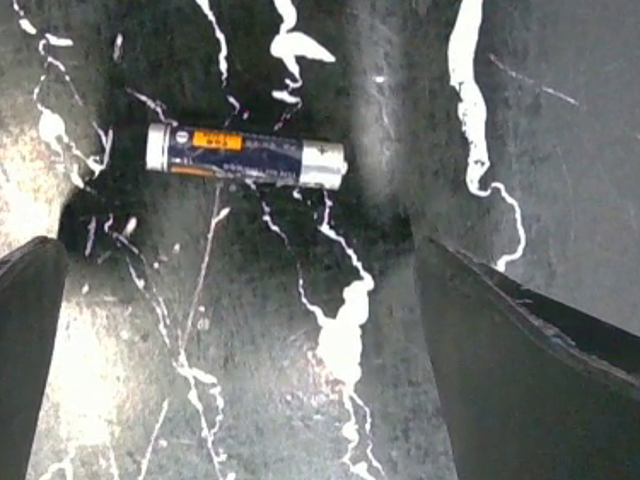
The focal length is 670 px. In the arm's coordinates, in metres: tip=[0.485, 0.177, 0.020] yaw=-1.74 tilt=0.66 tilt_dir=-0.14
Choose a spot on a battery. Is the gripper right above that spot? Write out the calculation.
Battery: at (192, 151)
Where the gripper would land: (242, 248)
Gap right in the image ≈ -0.010 m
Gap up in the image ≈ 0.025 m
Image right, in the arm's axes = (cos(yaw), sin(yaw)) = (cos(-1.74), sin(-1.74)) = (-0.168, -0.986)
Image up, in the arm's axes = (-sin(yaw), cos(yaw)) = (0.986, -0.168)
Move = gap right × image right + gap up × image up = -0.010 × (-0.168, -0.986) + 0.025 × (0.986, -0.168) = (0.026, 0.006) m
Target = tip + move = (0.485, 0.177) + (0.026, 0.006) = (0.511, 0.183) m
Distance to move = √(0.026² + 0.006²) = 0.027 m
Lined up (within 0.02 m)? 0.027 ≥ 0.02, so no
